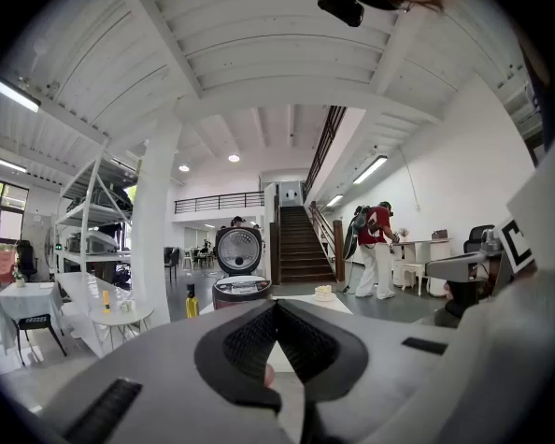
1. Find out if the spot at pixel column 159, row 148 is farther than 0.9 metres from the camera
yep
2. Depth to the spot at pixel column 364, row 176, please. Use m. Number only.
2.86
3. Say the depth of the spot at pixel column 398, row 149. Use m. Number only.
2.21
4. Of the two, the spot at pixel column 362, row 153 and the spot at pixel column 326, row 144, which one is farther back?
spot at pixel column 326, row 144
